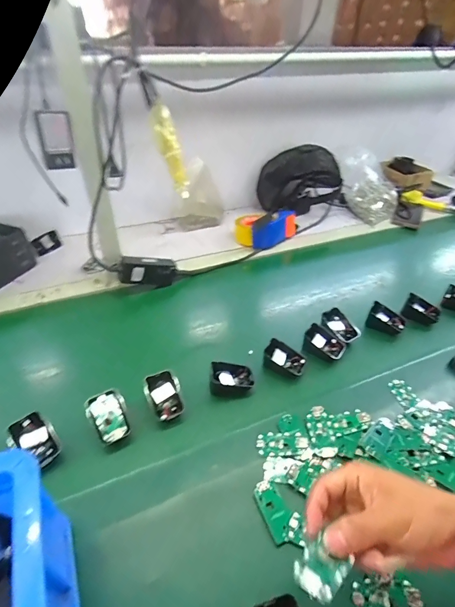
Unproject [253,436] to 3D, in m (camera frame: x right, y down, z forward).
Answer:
(0.035, 0.181, 0.466)

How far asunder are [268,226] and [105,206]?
1.302 feet

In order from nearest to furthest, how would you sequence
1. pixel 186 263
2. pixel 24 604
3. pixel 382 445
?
pixel 24 604, pixel 382 445, pixel 186 263

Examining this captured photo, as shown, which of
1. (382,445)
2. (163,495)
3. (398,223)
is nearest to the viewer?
(163,495)

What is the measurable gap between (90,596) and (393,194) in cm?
113.9

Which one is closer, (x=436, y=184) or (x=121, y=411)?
(x=121, y=411)

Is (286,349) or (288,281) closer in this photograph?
(286,349)

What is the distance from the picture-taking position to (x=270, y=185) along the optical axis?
105.9cm

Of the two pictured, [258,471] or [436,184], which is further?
[436,184]

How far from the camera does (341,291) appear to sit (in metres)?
1.358

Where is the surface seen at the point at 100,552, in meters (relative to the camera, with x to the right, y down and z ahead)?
(-0.135, 0.263, 0.363)

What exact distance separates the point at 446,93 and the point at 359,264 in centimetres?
69.1

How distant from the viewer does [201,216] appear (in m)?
0.953

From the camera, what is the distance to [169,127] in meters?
0.272

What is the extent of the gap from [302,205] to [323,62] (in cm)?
48.1

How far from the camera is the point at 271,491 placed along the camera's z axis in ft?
1.355

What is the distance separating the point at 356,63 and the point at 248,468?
1234 millimetres

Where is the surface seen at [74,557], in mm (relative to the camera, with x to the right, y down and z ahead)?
(-158, 261, 352)

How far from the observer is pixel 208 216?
95.2 centimetres

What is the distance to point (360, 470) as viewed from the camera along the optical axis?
1.027 feet

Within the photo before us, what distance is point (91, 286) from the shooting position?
71.7cm

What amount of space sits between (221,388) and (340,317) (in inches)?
10.10

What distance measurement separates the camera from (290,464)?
1.424 ft
